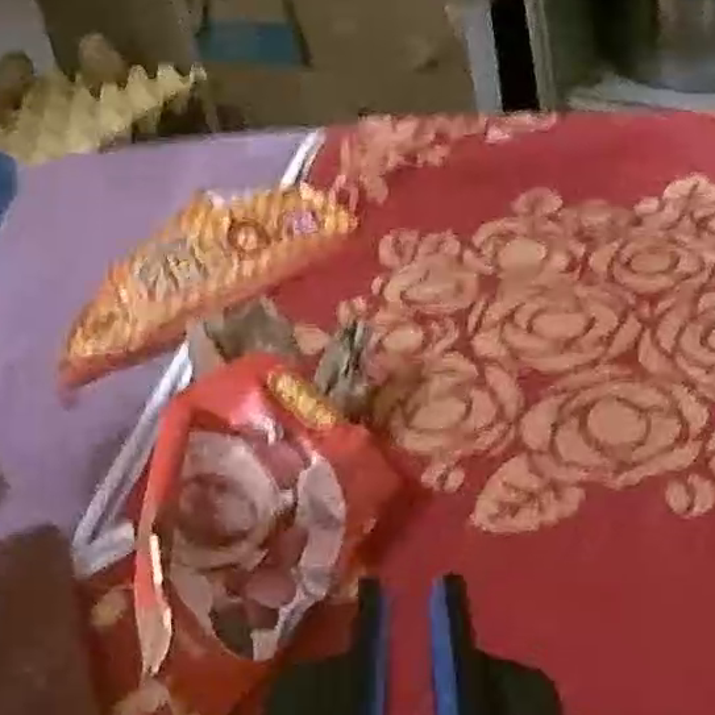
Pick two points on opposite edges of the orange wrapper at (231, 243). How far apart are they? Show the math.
Physical span ≈ 13.5 cm
Edge pixels: (70, 330), (332, 190)
Span in the image = √((332 − 70)² + (330 − 190)²) = 297 px
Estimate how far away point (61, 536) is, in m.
0.245
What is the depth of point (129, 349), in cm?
32.4
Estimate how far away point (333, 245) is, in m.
0.357
